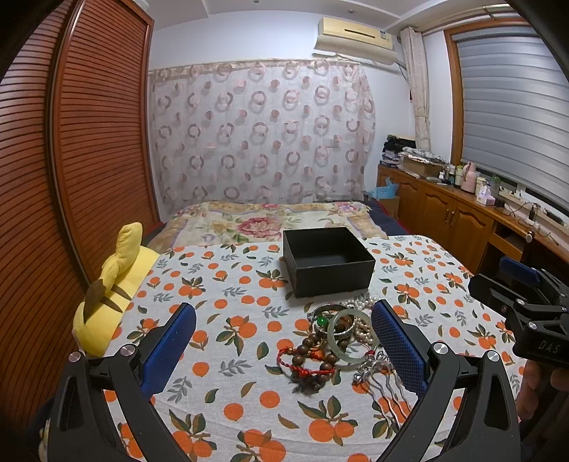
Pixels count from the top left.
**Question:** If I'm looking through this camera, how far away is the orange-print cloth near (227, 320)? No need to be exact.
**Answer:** 29 centimetres

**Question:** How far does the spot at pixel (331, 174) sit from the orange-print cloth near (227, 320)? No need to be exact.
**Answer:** 214 centimetres

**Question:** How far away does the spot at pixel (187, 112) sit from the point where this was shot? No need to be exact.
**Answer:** 172 centimetres

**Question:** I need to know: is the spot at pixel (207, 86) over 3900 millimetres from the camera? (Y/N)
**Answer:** N

